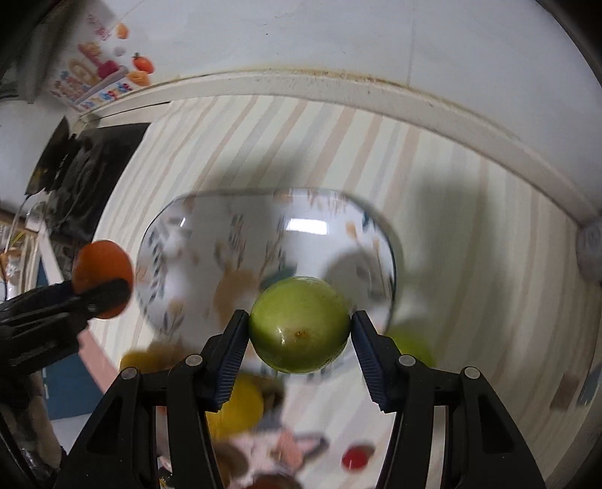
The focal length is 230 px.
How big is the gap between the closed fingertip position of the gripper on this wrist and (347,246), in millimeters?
90

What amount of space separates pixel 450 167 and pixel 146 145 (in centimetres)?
47.0

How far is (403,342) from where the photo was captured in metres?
0.148

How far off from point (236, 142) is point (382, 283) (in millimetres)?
239

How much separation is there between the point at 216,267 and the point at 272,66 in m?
0.260

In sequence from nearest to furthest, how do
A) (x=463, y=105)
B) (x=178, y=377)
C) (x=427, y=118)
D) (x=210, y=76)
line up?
1. (x=178, y=377)
2. (x=463, y=105)
3. (x=427, y=118)
4. (x=210, y=76)

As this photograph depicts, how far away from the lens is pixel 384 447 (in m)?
0.158

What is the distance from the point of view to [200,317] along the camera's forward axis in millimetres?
217

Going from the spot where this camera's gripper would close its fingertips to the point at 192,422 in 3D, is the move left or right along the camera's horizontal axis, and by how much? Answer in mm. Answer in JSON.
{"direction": "left", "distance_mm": 28}

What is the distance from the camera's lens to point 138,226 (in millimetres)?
280

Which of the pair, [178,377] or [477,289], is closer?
[178,377]

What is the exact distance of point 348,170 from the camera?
224 millimetres

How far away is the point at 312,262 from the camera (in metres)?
0.205

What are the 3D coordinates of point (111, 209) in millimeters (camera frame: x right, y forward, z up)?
(-337, 311, 83)

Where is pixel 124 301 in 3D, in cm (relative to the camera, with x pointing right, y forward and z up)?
(-12.3, 12.7, -3.2)

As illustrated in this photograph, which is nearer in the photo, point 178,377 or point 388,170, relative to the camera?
point 178,377

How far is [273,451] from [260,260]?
0.673 ft

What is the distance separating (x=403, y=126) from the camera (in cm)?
22.0

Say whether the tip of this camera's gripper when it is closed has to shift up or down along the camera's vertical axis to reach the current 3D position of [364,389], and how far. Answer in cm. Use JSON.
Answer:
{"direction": "down", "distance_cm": 8.3}

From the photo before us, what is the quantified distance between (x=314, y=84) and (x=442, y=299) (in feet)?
0.898

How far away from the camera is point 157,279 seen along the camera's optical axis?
23.6cm

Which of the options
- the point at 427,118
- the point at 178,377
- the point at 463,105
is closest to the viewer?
the point at 178,377

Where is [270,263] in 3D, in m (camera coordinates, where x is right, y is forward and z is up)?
(-0.027, 0.214, -0.007)

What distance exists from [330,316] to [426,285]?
0.425 feet

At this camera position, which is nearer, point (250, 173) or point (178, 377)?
point (178, 377)

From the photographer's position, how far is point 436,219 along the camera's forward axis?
194 millimetres

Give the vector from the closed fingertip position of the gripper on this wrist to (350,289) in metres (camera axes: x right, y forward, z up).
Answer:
(0.042, 0.062, 0.008)
